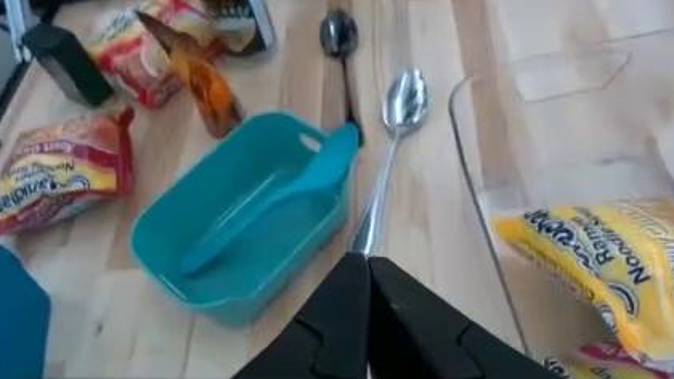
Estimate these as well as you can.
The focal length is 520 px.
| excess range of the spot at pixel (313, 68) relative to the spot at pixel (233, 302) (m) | 0.193 |
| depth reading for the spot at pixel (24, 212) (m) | 0.421 |
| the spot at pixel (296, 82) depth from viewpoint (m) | 0.511 |
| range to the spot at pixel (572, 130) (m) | 0.421 |
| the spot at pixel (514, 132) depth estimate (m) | 0.430 |
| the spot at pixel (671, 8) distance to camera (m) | 0.480 |
